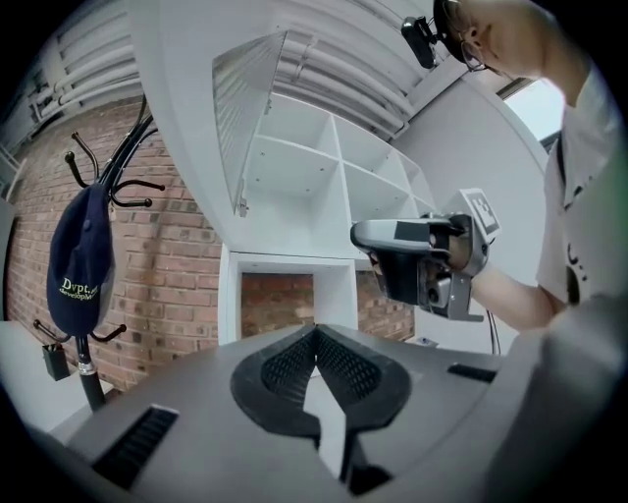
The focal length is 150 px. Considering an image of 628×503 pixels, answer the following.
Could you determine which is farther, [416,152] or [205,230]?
[416,152]

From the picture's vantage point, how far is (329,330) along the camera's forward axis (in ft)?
0.322

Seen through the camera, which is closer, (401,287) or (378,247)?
(378,247)

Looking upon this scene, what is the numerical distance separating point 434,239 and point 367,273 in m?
0.690

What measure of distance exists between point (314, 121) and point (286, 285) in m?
0.735

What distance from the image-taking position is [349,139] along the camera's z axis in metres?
0.642

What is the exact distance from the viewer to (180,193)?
1.583ft

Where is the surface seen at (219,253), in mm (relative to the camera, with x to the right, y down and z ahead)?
(-357, 13, 510)

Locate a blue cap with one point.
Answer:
(78,261)

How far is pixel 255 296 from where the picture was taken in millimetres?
529

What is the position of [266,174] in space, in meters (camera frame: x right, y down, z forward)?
(-0.167, -0.273, 0.484)

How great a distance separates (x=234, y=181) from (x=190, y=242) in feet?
1.469

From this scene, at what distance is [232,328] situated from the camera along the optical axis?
0.742 ft

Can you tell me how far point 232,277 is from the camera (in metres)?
0.248

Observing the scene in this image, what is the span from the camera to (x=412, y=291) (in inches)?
6.34

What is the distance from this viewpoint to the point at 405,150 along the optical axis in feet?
3.963

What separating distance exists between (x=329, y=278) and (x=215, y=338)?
1.522 ft
